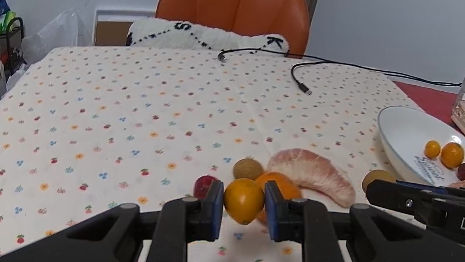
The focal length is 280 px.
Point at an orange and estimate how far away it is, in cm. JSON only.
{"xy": [243, 196], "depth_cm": 14.3}
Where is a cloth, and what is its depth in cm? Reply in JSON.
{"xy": [154, 33], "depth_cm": 75.4}
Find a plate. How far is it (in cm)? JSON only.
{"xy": [406, 129], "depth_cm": 37.4}
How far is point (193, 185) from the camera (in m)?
0.238
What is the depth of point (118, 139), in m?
0.263
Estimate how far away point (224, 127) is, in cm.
32.0
